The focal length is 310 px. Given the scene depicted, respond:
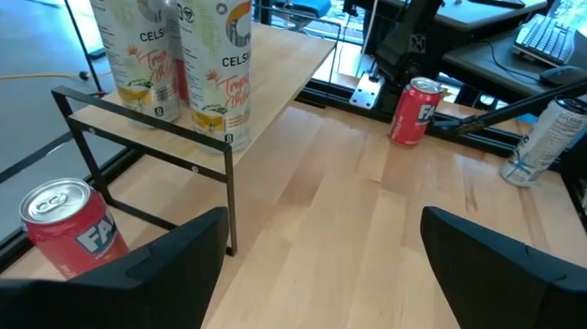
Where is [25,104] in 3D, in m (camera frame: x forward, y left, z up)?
(1.972, 1.752, 0.393)

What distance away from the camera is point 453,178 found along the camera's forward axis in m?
0.540

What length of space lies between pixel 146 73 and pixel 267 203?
0.807 feet

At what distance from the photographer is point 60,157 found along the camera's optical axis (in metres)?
1.653

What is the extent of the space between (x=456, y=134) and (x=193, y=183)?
20.31 inches

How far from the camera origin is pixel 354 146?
0.581 metres

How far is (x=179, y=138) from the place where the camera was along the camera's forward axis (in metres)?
0.318

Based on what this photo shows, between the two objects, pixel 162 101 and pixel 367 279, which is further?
pixel 367 279

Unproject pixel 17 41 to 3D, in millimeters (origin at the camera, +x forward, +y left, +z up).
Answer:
(2567, 2344, 1044)

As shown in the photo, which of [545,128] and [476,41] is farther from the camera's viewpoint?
[476,41]

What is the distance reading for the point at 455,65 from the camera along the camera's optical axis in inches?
31.67

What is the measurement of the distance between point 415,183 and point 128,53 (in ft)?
1.498

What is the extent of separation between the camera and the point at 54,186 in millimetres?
284

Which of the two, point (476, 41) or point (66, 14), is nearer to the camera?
point (476, 41)

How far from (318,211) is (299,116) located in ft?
0.818

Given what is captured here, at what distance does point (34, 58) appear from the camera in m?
2.414

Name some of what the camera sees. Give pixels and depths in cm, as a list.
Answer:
- shelf (282, 70): 45.9 cm

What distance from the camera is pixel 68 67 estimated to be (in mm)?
2367
